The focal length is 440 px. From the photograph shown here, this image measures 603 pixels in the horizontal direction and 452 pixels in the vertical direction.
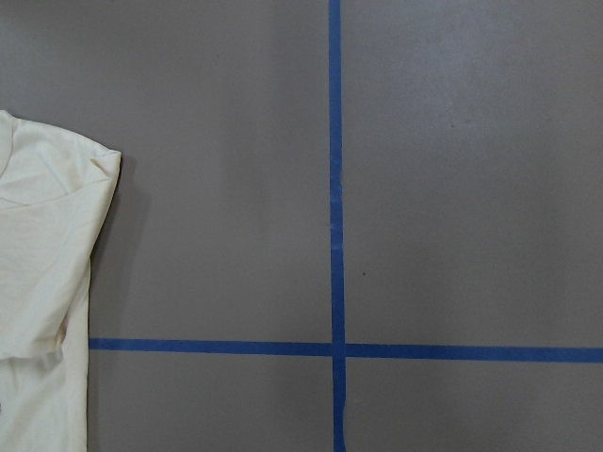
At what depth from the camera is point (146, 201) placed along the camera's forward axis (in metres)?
0.382

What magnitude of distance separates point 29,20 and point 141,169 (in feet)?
0.699

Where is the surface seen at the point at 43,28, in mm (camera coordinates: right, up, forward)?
(-258, 196, 432)

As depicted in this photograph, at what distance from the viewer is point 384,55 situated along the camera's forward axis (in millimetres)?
347

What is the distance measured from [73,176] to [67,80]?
0.098m

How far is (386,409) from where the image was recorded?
317 mm

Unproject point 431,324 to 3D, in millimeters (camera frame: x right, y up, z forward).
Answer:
(94, -72, 316)

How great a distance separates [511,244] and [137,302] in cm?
30.1

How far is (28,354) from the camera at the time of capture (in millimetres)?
350

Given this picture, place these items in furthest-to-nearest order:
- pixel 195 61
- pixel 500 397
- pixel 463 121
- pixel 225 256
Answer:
pixel 195 61 → pixel 225 256 → pixel 463 121 → pixel 500 397

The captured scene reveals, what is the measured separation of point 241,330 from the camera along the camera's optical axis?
13.75 inches

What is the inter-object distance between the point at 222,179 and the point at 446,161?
0.590 ft

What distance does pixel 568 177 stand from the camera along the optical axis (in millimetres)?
306

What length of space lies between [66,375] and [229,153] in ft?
0.770

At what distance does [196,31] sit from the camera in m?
0.390

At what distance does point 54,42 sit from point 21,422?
1.173ft

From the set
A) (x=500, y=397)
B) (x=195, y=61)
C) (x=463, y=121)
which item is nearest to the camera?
(x=500, y=397)

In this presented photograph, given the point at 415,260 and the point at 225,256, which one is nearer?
the point at 415,260

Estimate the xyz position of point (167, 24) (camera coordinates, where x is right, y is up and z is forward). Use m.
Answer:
(-0.124, 0.184, 0.398)

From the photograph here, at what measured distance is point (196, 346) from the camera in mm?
357

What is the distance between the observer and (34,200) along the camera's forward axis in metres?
0.409

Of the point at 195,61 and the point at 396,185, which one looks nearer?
the point at 396,185

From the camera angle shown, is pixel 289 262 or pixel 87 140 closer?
pixel 289 262
